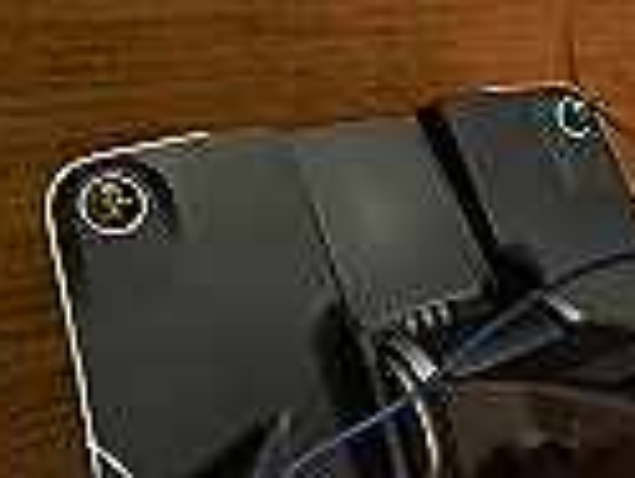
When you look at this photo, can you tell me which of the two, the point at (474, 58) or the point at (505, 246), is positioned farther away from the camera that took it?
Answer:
The point at (474, 58).
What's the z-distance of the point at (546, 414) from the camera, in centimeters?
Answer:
25.3 cm.
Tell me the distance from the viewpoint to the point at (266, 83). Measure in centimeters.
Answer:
67.6 cm.
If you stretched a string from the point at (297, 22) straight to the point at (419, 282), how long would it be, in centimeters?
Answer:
49.8 cm.
